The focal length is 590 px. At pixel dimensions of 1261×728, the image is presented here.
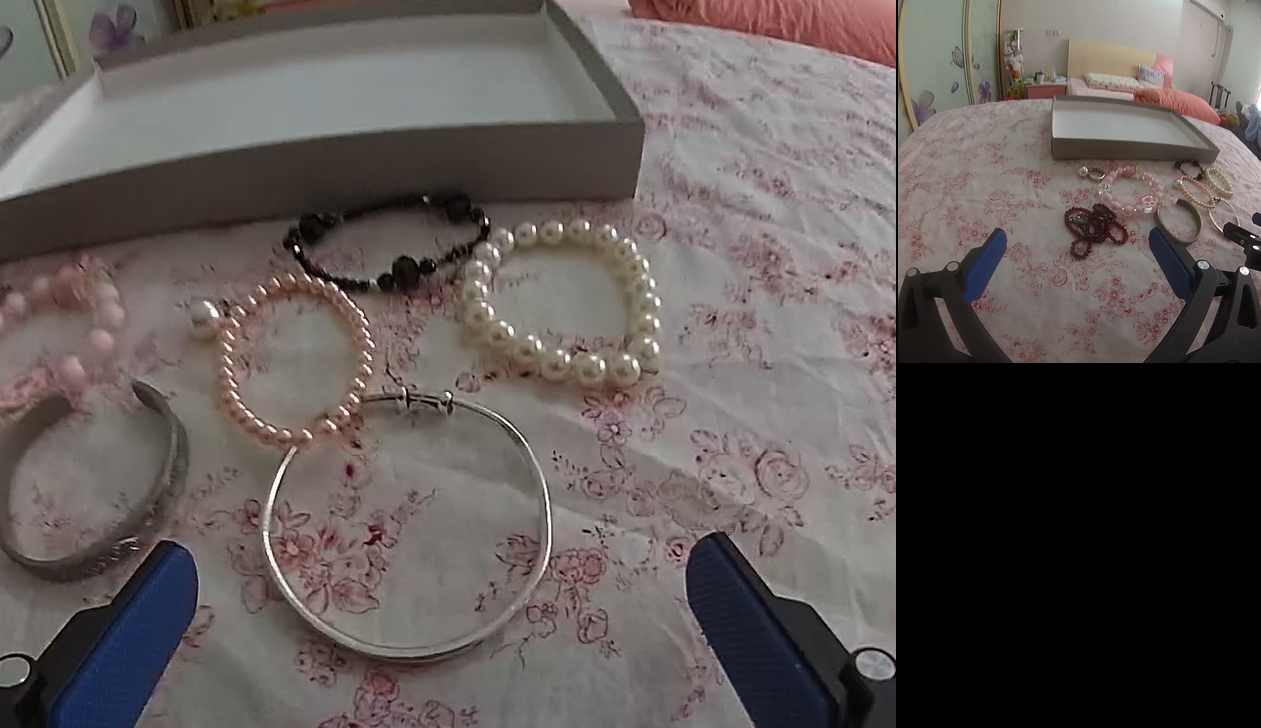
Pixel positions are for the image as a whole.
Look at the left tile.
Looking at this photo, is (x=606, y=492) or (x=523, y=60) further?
(x=523, y=60)

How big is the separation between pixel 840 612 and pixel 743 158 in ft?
0.699

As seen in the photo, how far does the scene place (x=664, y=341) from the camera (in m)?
0.171

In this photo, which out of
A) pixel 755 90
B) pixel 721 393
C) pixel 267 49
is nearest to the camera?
pixel 721 393

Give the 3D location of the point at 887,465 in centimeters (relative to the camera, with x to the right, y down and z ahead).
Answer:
(12.8, 2.9, 13.6)

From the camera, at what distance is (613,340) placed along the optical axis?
0.569 ft

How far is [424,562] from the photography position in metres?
0.130

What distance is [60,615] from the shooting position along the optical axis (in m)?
0.119

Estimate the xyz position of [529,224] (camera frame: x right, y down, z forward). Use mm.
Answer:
(28, -48, 201)

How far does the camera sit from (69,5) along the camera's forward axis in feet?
3.887

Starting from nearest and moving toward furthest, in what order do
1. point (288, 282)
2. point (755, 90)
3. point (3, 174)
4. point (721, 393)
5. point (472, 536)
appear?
1. point (472, 536)
2. point (721, 393)
3. point (288, 282)
4. point (3, 174)
5. point (755, 90)

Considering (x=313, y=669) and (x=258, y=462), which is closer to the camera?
(x=313, y=669)

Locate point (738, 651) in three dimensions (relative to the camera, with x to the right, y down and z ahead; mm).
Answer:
(49, 48, 82)

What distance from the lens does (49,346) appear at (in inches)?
7.27

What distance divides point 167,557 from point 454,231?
152 mm

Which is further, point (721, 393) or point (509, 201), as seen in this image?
point (509, 201)

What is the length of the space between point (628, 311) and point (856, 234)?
12.8cm

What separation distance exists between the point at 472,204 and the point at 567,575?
0.143 meters

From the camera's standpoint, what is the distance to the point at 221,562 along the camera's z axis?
131mm

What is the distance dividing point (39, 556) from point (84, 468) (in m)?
0.031

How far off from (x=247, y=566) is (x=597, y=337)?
0.117 m

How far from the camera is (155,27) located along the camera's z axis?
170.6cm

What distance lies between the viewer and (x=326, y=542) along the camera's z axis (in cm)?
13.4
